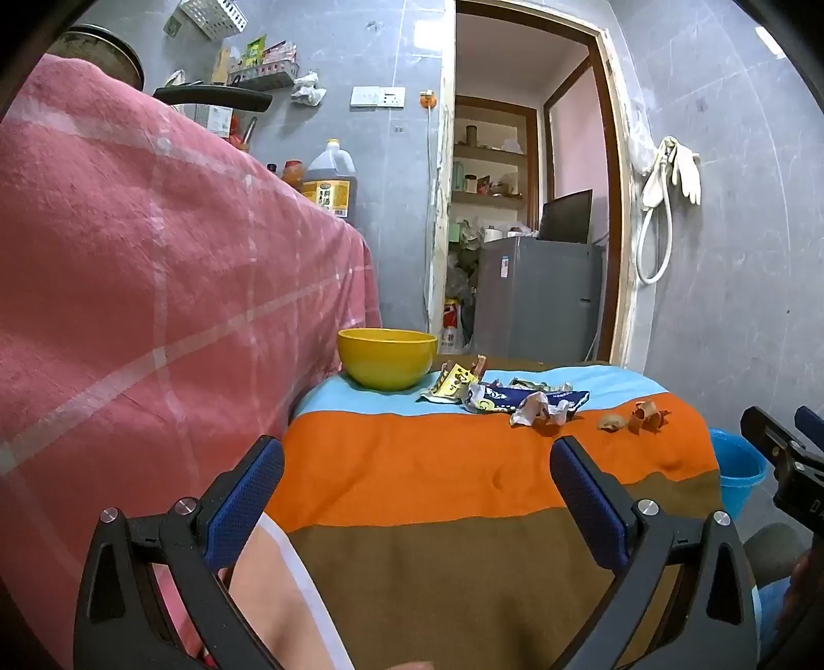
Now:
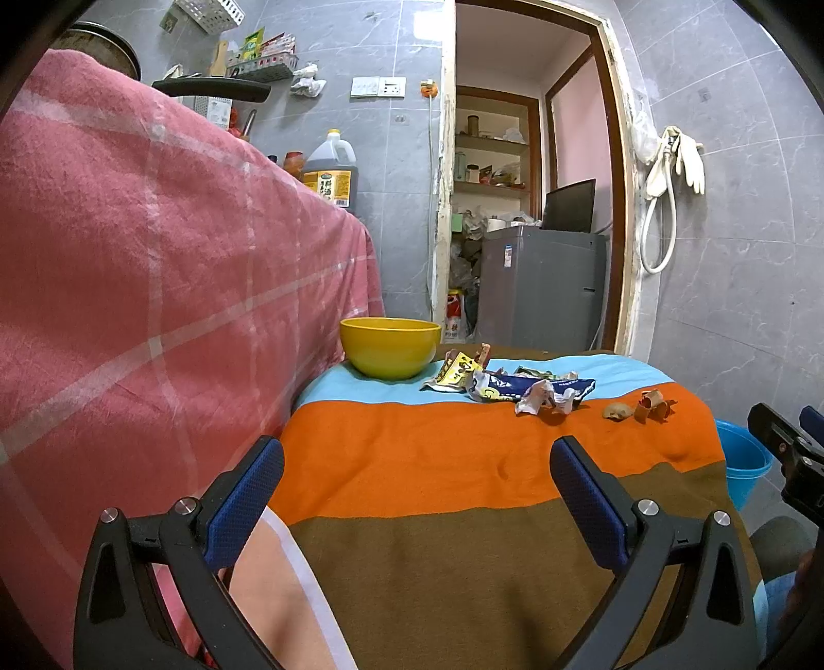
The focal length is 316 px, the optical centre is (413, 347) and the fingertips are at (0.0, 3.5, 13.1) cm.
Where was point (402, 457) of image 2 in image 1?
[399, 467]
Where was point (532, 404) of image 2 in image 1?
[526, 415]
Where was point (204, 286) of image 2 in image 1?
[207, 298]
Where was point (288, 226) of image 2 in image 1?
[288, 238]
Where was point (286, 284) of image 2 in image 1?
[286, 295]
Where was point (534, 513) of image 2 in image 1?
[528, 522]
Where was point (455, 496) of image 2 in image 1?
[451, 506]
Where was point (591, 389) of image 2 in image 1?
[585, 401]
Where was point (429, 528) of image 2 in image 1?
[426, 537]
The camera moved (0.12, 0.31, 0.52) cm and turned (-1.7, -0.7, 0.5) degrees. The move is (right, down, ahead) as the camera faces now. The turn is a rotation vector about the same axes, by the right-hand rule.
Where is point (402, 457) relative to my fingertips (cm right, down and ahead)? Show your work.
Match in image 1: (399, 467)
Lens distortion: small
Corrected for the turn = (399, 467) rotated by (1.7, 0.7, -0.5) degrees = (404, 456)
Shift in x = 404 − 402 = 2 px, too small to triangulate
Depth by eye ≈ 23.4 cm
Right of the camera ≈ -0.9 cm
Down from the camera ≈ 8.5 cm
Offset = (right, down, depth) − fingertips = (-0.9, 8.5, 23.4) − (0.0, 3.5, 13.1) = (-0.9, 5.0, 10.3) cm
Would closing now pinch that exact spot? no
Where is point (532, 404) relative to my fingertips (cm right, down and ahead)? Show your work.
Match in image 1: (526, 415)
Lens distortion: small
Corrected for the turn = (526, 415) rotated by (1.7, 0.7, -0.5) degrees = (530, 405)
Shift in x = 530 − 532 = -2 px, too small to triangulate
Depth by eye ≈ 28.8 cm
Right of the camera ≈ 11.5 cm
Down from the camera ≈ 5.5 cm
Offset = (right, down, depth) − fingertips = (11.5, 5.5, 28.8) − (0.0, 3.5, 13.1) = (11.5, 2.0, 15.7) cm
Would closing now pinch that exact spot? no
